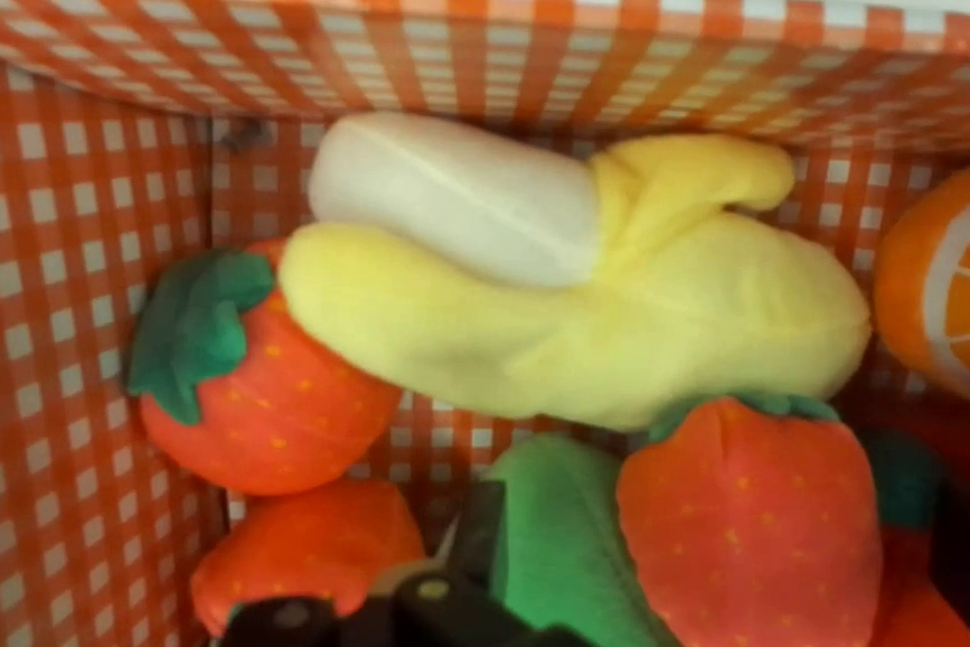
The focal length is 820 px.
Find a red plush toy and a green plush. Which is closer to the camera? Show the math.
Red plush toy: at (742, 494), depth ≈ 14.5 cm
Green plush: at (563, 572), depth ≈ 17.2 cm
Depths: 14.5 < 17.2
Closer to the camera: red plush toy
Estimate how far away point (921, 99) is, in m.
0.13
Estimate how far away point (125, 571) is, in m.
0.18
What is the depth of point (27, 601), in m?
0.15
